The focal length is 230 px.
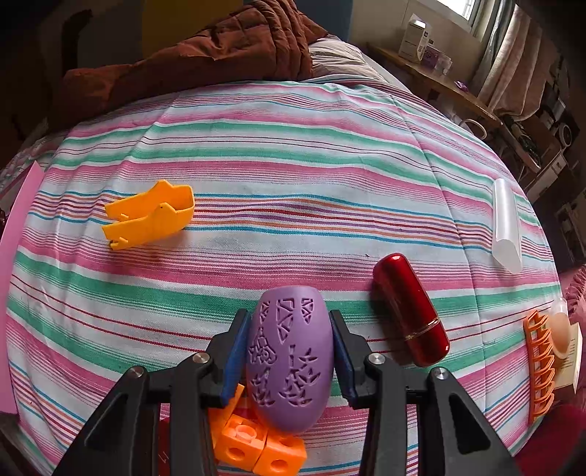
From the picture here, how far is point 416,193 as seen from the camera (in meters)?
0.185

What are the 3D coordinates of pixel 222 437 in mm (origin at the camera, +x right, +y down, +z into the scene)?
(-28, 79, 71)

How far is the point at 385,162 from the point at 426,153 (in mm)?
87

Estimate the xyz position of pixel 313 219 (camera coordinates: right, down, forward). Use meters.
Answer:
(0.018, -0.026, 0.158)

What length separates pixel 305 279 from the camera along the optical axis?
13.5cm

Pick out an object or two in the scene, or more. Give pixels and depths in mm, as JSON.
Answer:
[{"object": "orange blocks", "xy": [256, 445], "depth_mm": 71}, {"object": "red tube", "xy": [410, 309], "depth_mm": 112}]

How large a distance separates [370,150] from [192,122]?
19.2cm

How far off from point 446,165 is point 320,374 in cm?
28.3

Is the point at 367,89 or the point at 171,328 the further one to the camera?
the point at 367,89

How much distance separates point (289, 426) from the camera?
0.253ft

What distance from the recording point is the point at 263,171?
6.85 inches

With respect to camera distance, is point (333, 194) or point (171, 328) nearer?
point (171, 328)

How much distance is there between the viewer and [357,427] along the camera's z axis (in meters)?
0.095

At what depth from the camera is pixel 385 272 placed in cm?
12.4

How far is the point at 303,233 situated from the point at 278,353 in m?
0.084

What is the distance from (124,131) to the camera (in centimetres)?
19.1

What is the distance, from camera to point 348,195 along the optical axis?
0.170 m

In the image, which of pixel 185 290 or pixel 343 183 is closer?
pixel 185 290
